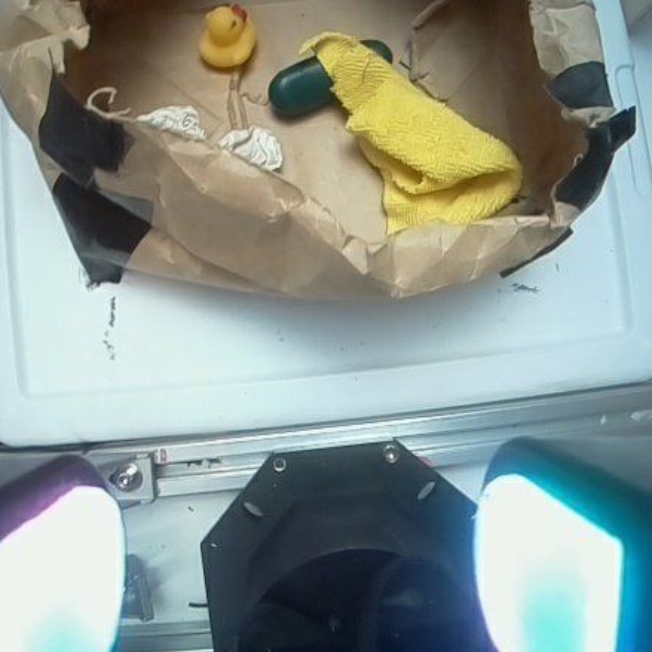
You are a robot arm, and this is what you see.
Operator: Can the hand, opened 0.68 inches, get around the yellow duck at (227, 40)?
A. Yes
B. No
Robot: B
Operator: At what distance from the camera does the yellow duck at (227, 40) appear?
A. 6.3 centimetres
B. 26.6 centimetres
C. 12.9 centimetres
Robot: B
